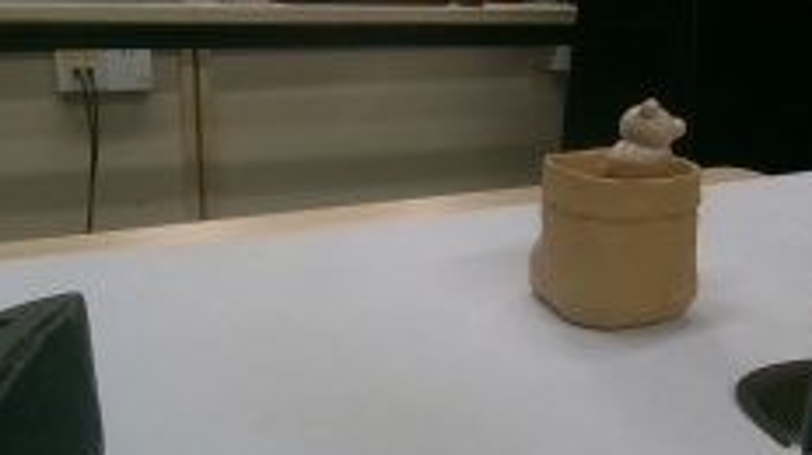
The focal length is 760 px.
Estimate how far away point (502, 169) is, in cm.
184.3
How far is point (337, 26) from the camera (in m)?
1.534
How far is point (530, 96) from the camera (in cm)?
179.4
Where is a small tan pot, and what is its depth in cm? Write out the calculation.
Pixel: (617, 236)
Edge pixels: (541, 236), (695, 244)
Span in the image = √((695 - 541)² + (244 - 236)²) = 154 px
True span ≈ 7.6 cm
Depth = focal length × true span / span in the image = 760 × 7.6 / 154 = 37.5 cm
